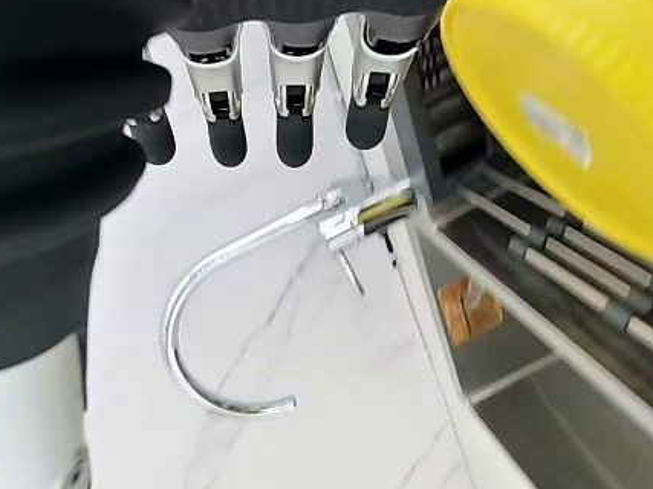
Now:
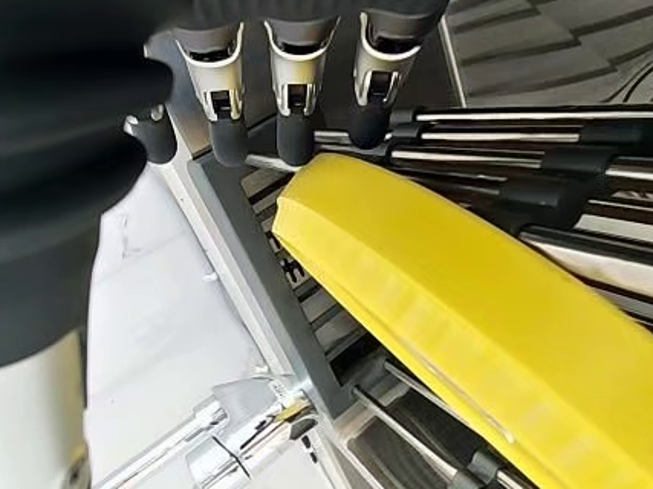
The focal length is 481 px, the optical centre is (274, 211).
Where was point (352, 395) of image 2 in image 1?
[452, 189]
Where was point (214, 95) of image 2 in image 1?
on the gripper
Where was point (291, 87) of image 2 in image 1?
on the gripper
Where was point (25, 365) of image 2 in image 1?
on the gripper
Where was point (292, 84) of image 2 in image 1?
on the gripper
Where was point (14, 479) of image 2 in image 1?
on the gripper
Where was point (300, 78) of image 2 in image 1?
on the gripper
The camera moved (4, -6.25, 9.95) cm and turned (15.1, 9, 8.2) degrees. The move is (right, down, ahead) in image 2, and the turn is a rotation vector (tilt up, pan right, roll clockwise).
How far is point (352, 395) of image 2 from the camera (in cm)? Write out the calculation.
In image 1: (452, 189)
Lens distortion: small
With the camera's turn undone = (452, 189) rotated by (-15.1, -9, -8.2) degrees = (376, 296)
Parallax in y = 296 - 395 = -99 px
Pixels from centre = 296 - 211 = 85 px
Depth = (focal length * move down - pixels from centre * move ahead) / parallax = (481 * (-6.25) - 85 * 9.95) / (-99) = (-3006.25 - 845.75) / (-99) = -3852 / (-99) = 38.9 cm
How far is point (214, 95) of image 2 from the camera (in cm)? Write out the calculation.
In image 1: it moves with the camera, so can't triangulate
Depth by eye ~ 15.8 cm
